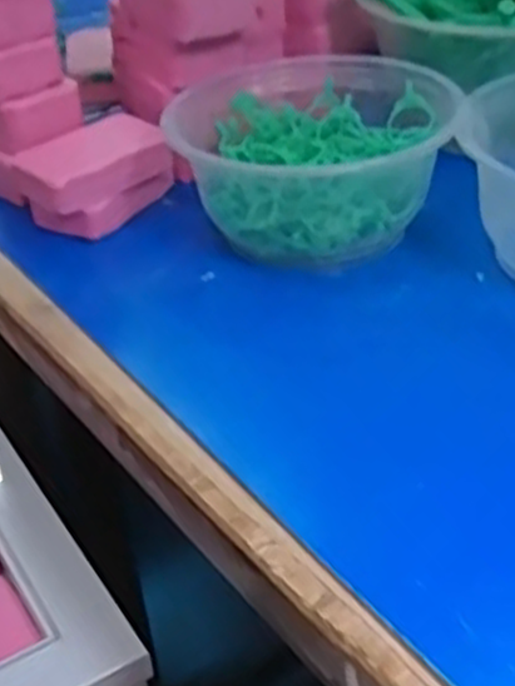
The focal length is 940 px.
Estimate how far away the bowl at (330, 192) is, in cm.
45.7
